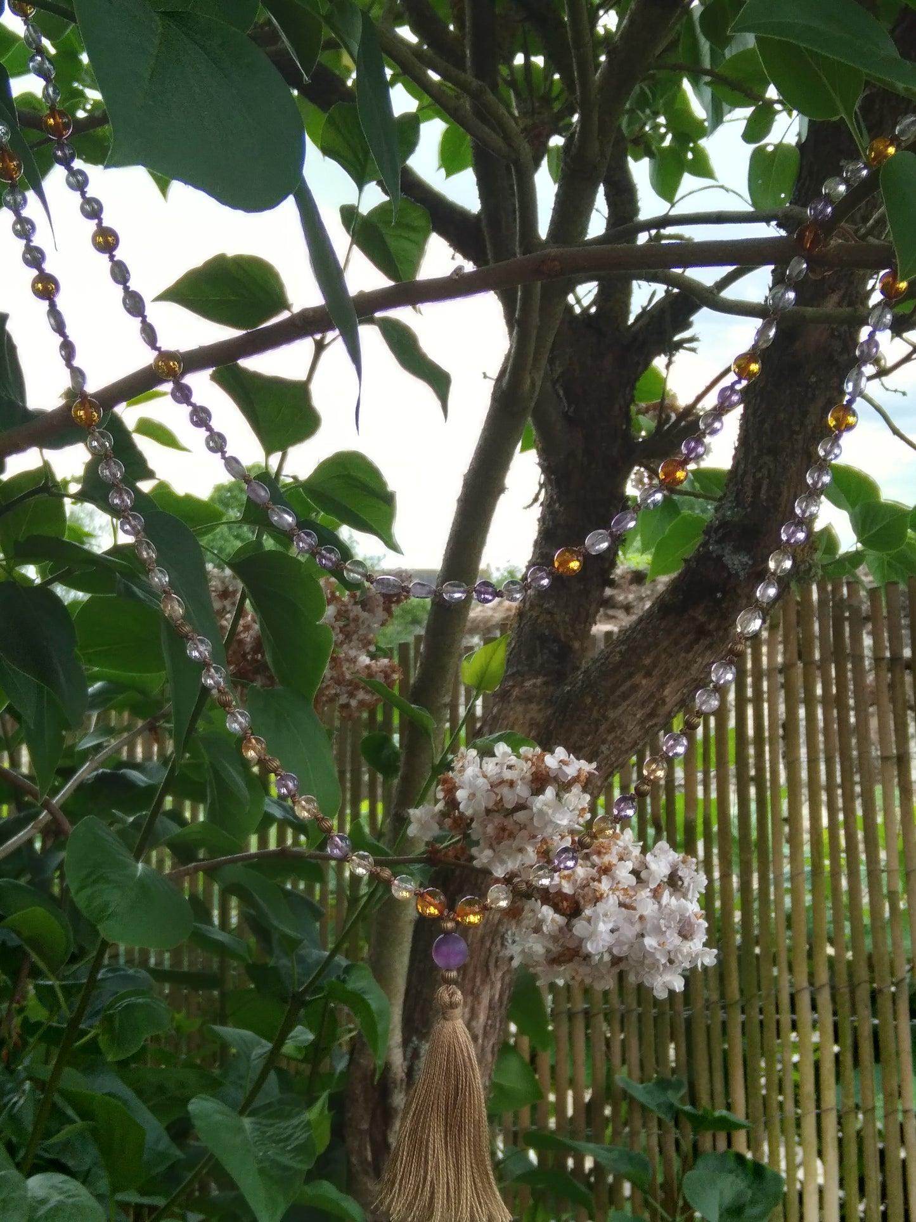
The object referred to as the white flower cluster at 584,895 is roughly 0.126 m long.
Side to side, the width of the white flower cluster at 584,895 is about 0.066 m.
The object referred to as the green leaf at 330,276 is roughly 0.074 m long.
